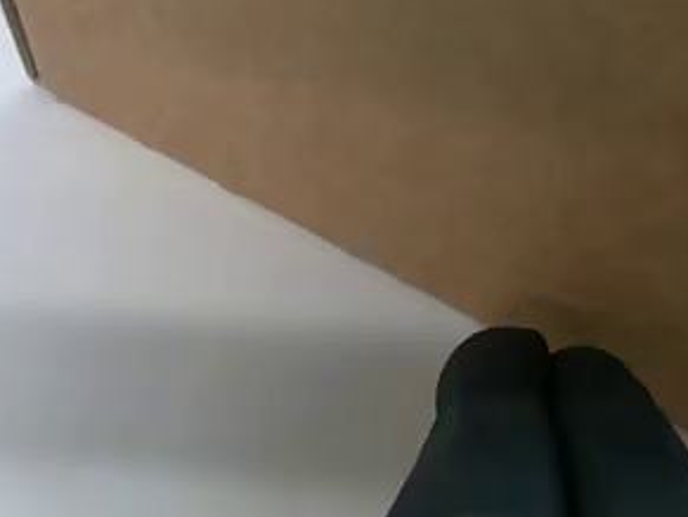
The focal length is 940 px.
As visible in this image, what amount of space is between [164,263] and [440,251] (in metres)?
0.04

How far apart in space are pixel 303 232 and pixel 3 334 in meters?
0.04

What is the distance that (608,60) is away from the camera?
70 millimetres

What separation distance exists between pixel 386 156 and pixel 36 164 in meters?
0.06

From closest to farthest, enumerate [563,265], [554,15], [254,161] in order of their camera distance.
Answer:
[554,15] < [563,265] < [254,161]

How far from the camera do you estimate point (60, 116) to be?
0.14 meters

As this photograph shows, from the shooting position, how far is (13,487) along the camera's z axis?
0.356 feet

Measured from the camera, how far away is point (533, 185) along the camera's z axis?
0.276ft

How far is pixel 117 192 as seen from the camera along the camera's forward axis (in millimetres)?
130

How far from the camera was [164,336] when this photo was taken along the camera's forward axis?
0.12 meters

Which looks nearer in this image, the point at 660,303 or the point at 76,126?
the point at 660,303

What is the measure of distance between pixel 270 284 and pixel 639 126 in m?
0.06

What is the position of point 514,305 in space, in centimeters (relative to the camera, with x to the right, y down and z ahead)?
(1.9, 0.5, 10.3)

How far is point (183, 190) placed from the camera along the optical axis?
12.9 centimetres

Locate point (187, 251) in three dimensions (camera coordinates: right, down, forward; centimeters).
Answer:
(-1.9, -0.1, 12.3)

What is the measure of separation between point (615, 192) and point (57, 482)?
0.07 meters

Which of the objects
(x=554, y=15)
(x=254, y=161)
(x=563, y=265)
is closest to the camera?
(x=554, y=15)

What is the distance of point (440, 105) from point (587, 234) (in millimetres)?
18

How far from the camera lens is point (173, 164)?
5.17 inches

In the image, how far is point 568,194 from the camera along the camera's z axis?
8.2cm

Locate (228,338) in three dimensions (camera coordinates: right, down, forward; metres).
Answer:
(-0.014, 0.010, 0.115)

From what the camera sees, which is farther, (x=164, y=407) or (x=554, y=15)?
(x=164, y=407)

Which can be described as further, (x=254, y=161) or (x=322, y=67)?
(x=254, y=161)
